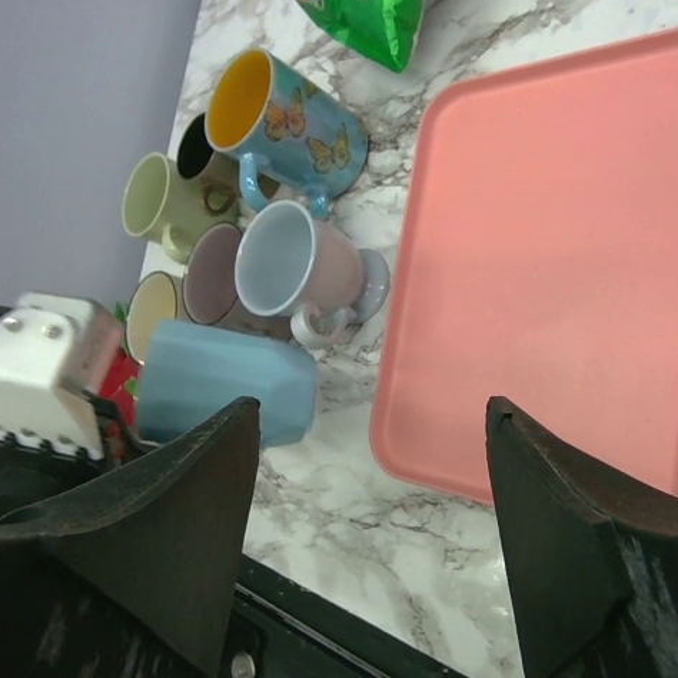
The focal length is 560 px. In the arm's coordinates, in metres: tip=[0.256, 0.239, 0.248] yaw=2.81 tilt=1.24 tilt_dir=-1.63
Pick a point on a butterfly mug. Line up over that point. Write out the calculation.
Butterfly mug: pixel (286, 130)
Going straight down, the gripper lands at: (628, 456)
Gap right in the picture ≈ -0.193 m
Gap up in the picture ≈ 0.249 m
Picture right, in the arm's axes = (cos(yaw), sin(yaw)) = (cos(2.81), sin(2.81)) = (-0.946, 0.326)
Picture up, in the arm's axes = (-sin(yaw), cos(yaw)) = (-0.326, -0.946)
Move = gap right × picture right + gap up × picture up = -0.193 × (-0.946, 0.326) + 0.249 × (-0.326, -0.946) = (0.101, -0.298) m
Goal = tip + move = (0.256, 0.239) + (0.101, -0.298) = (0.357, -0.059) m
Length of the move = √(0.101² + (-0.298)²) = 0.315 m
Lined up before moving (within 0.02 m)? 0.315 ≥ 0.02, so no
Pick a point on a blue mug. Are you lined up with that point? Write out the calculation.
Blue mug: pixel (198, 369)
Going straight down, the gripper lands at: (628, 456)
Gap right in the picture ≈ -0.211 m
Gap up in the picture ≈ 0.056 m
Picture right, in the arm's axes = (cos(yaw), sin(yaw)) = (cos(2.81), sin(2.81)) = (-0.946, 0.326)
Picture up, in the arm's axes = (-sin(yaw), cos(yaw)) = (-0.326, -0.946)
Move = gap right × picture right + gap up × picture up = -0.211 × (-0.946, 0.326) + 0.056 × (-0.326, -0.946) = (0.181, -0.122) m
Goal = tip + move = (0.256, 0.239) + (0.181, -0.122) = (0.437, 0.117) m
Length of the move = √(0.181² + (-0.122)²) = 0.218 m
Lined up (within 0.02 m)? 0.218 ≥ 0.02, so no
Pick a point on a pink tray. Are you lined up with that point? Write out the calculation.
Pink tray: pixel (554, 262)
Going straight down, the gripper lands at: (628, 456)
Gap right in the picture ≈ -0.030 m
Gap up in the picture ≈ 0.128 m
Picture right, in the arm's axes = (cos(yaw), sin(yaw)) = (cos(2.81), sin(2.81)) = (-0.946, 0.326)
Picture up, in the arm's axes = (-sin(yaw), cos(yaw)) = (-0.326, -0.946)
Move = gap right × picture right + gap up × picture up = -0.030 × (-0.946, 0.326) + 0.128 × (-0.326, -0.946) = (-0.013, -0.131) m
Goal = tip + move = (0.256, 0.239) + (-0.013, -0.131) = (0.243, 0.108) m
Length of the move = √((-0.013)² + (-0.131)²) = 0.132 m
Lined up (within 0.02 m)? 0.132 ≥ 0.02, so no
